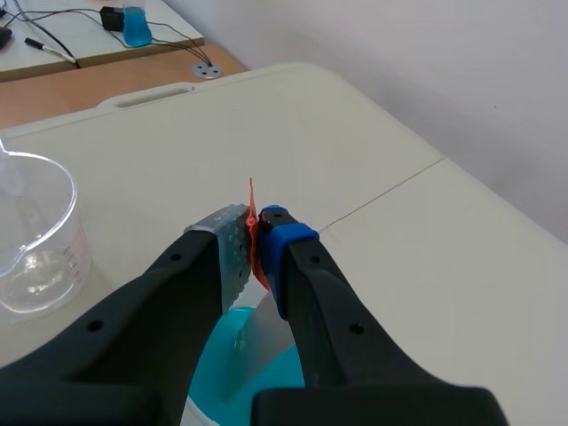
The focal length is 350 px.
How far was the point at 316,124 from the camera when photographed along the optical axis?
446mm

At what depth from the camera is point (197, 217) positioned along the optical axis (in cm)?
32.6

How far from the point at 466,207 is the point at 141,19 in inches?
33.91

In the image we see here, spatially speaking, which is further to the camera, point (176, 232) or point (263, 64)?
point (263, 64)

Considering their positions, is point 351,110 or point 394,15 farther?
point 394,15

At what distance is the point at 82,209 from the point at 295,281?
289 mm

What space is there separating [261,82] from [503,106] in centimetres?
35.4

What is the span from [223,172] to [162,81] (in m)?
0.570

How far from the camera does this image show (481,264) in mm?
347

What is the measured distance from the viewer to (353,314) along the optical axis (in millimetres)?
69

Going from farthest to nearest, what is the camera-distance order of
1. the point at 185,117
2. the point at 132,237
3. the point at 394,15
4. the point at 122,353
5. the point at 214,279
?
the point at 394,15
the point at 185,117
the point at 132,237
the point at 214,279
the point at 122,353

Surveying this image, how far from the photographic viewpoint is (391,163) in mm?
421

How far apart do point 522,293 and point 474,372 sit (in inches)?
4.24

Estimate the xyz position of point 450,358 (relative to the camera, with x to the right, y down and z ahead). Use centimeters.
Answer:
(13.1, 12.1, 28.1)

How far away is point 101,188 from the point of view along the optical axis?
32.7 centimetres

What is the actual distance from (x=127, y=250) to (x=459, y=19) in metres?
0.535

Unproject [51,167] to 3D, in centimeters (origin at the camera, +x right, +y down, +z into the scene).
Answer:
(-15.6, -2.9, 22.5)

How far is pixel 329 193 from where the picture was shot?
37.4 centimetres

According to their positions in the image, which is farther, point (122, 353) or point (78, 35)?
point (78, 35)

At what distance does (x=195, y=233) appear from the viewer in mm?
102

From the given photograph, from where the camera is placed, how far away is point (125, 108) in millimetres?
395

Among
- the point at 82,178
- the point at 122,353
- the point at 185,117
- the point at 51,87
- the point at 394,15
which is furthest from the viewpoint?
the point at 51,87

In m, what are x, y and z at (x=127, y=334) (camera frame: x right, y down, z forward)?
(-0.030, 0.023, 0.064)
